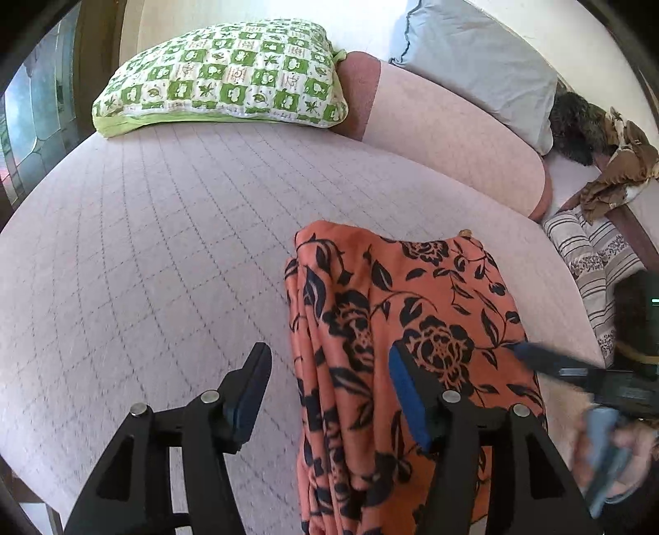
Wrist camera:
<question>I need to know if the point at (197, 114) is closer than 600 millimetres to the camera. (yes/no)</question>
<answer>Yes.</answer>
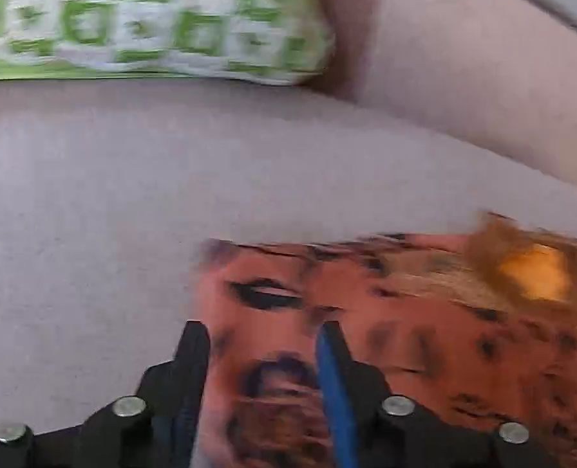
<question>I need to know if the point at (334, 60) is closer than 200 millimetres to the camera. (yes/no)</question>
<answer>No.</answer>
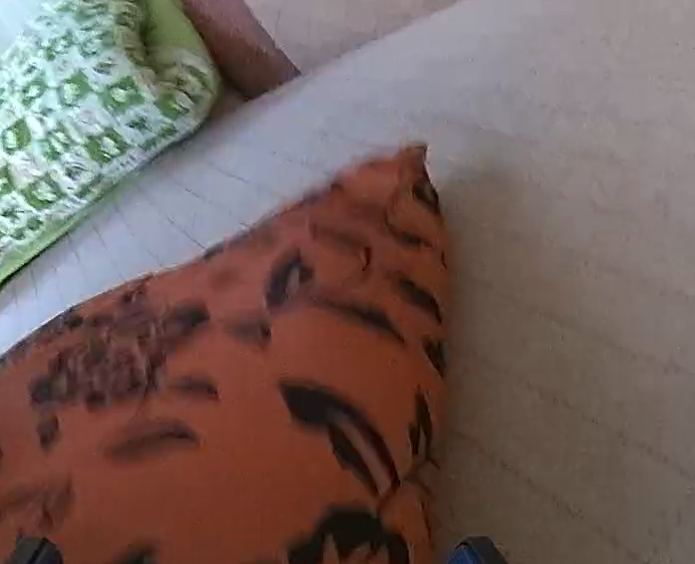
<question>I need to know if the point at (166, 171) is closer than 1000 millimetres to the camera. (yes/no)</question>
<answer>Yes.</answer>
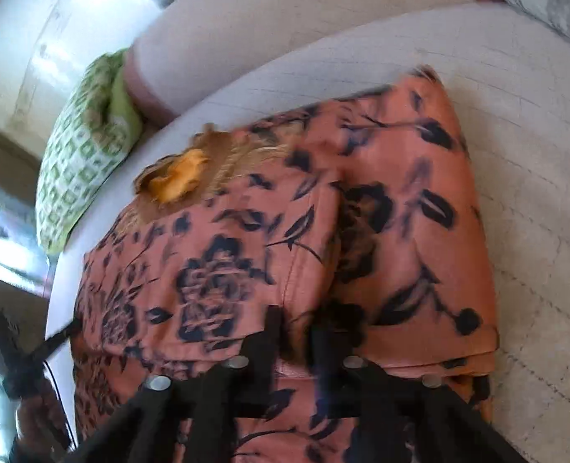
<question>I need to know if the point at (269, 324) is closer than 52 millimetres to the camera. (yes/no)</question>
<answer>No.</answer>
